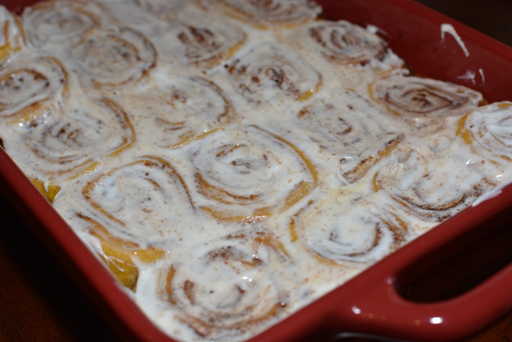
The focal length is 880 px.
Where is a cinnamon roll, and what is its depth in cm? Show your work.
Pixel: (250, 173)
Edge pixels: (195, 170), (316, 177)
Apparent size = sqrt((316 - 195)**2 + (177 - 170)**2) = 121 px
Real size ~ 6.6 cm
Depth = focal length * real size / apparent size = 880 * 6.6 / 121 = 48.0 cm
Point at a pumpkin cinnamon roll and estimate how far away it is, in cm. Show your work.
Pixel: (130, 213)
Edge pixels: (78, 230), (188, 192)
Apparent size = sqrt((188 - 78)**2 + (230 - 192)**2) = 116 px
Real size ~ 6.0 cm
Depth = focal length * real size / apparent size = 880 * 6.0 / 116 = 45.5 cm
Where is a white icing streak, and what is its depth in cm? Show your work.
Pixel: (454, 35)
Edge pixels: (442, 23), (469, 56)
Apparent size = sqrt((469 - 442)**2 + (56 - 23)**2) = 43 px
Real size ~ 2.6 cm
Depth = focal length * real size / apparent size = 880 * 2.6 / 43 = 53.2 cm
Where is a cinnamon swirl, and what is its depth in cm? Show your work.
Pixel: (424, 100)
Edge pixels: (371, 93), (481, 104)
Apparent size = sqrt((481 - 371)**2 + (104 - 93)**2) = 111 px
Real size ~ 6.7 cm
Depth = focal length * real size / apparent size = 880 * 6.7 / 111 = 53.1 cm
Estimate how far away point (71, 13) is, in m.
0.614
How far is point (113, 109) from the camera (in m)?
0.526
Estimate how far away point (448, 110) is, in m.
0.523
